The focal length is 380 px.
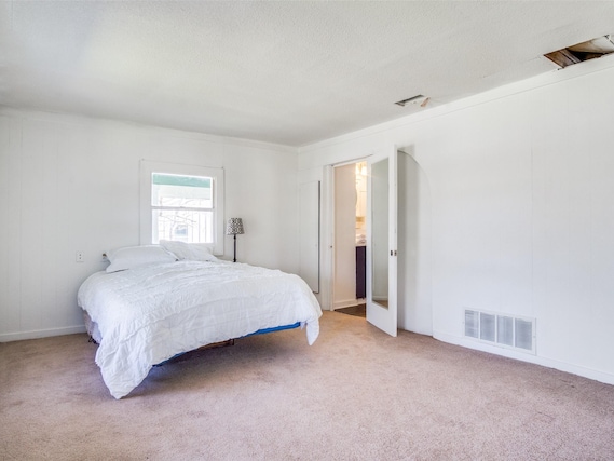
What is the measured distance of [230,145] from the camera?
5.15 m

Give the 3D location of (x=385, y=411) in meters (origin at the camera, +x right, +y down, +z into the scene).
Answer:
(0.48, 1.10, 2.32)

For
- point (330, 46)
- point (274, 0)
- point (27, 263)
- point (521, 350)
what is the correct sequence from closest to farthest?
point (274, 0) → point (330, 46) → point (521, 350) → point (27, 263)

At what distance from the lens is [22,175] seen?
12.9 ft

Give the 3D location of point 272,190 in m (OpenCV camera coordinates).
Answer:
(-0.49, -0.57, 5.50)

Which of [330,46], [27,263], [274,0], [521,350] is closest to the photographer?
[274,0]

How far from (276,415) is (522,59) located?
297 cm

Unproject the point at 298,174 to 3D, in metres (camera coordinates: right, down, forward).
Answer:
(-0.13, -0.84, 5.73)

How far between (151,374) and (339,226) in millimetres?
3212

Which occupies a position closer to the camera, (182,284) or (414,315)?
(182,284)

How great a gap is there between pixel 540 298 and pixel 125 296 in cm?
322

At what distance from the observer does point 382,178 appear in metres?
4.33

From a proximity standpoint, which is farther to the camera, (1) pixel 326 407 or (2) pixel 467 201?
(2) pixel 467 201

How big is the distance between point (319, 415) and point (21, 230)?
11.8 feet

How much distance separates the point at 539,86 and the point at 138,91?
3376mm

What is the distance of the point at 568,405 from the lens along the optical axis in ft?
7.88

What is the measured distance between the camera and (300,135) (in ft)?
16.3

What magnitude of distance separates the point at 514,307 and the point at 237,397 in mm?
2377

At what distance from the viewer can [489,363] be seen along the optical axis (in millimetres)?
3136

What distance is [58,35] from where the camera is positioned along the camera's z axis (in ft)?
7.90

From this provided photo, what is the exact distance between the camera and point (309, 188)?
5508 millimetres

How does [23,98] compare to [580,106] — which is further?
[23,98]

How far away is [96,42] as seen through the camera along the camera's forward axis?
8.20ft
